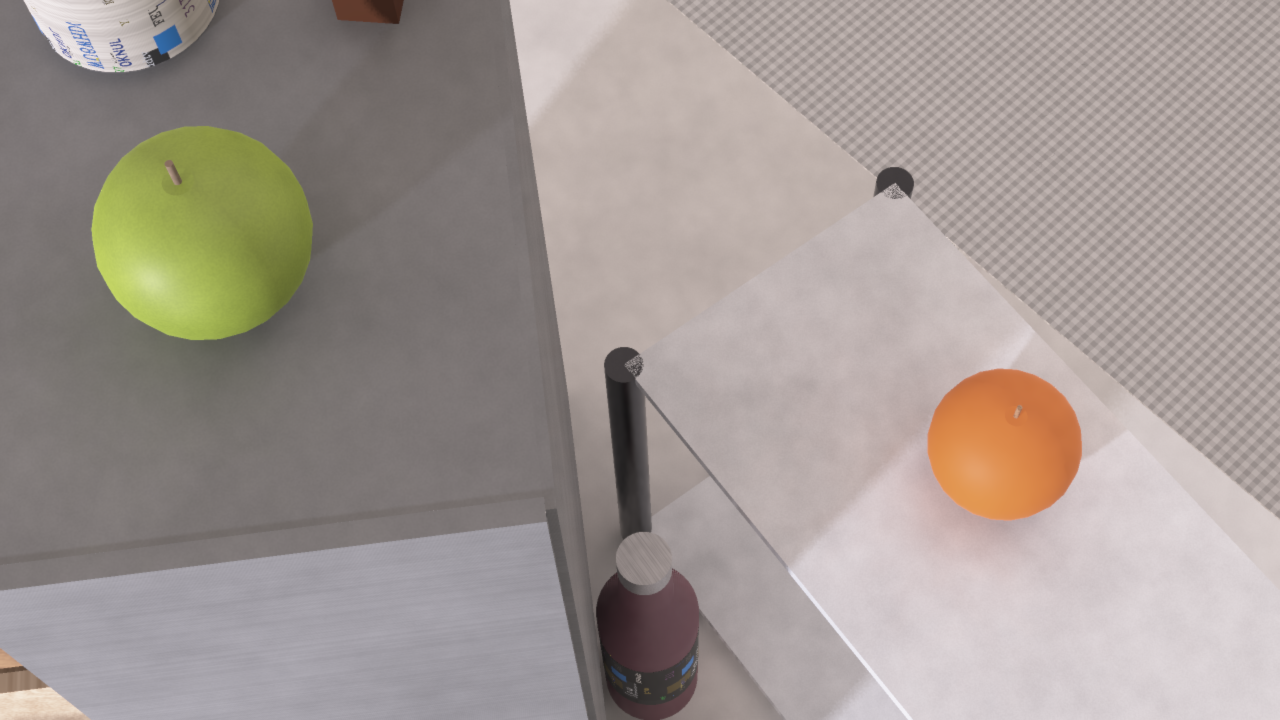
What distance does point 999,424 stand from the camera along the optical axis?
83.8cm

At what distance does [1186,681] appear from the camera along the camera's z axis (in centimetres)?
85.1

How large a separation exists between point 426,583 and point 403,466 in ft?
0.16

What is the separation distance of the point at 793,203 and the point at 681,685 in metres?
0.39

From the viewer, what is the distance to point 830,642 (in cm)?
112.5

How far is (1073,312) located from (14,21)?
4.926 feet

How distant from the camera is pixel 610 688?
1.10 m

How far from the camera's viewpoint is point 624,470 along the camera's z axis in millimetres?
1045

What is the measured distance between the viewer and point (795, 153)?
1297mm

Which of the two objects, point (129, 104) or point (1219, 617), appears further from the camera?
point (1219, 617)

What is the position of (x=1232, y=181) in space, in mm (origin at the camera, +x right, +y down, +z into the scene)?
(691, -208, 2011)

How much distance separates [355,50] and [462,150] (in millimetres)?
58

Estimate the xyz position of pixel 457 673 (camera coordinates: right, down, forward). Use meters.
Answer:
(-0.071, 0.122, 0.670)

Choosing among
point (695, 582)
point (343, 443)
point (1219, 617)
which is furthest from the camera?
point (695, 582)

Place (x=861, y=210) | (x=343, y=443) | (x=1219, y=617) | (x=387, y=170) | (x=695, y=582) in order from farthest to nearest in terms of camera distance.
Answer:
(x=695, y=582) > (x=861, y=210) > (x=1219, y=617) > (x=387, y=170) > (x=343, y=443)

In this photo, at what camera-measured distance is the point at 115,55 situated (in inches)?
23.52

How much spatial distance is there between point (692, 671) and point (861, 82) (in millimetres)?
1171

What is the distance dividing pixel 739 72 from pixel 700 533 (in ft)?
1.25

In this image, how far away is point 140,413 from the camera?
554 mm

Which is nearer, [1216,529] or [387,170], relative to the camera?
[387,170]

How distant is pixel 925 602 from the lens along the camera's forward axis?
0.87 meters

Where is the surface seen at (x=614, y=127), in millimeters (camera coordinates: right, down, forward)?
(-19, -177, 1311)

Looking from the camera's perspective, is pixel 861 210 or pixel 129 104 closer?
pixel 129 104
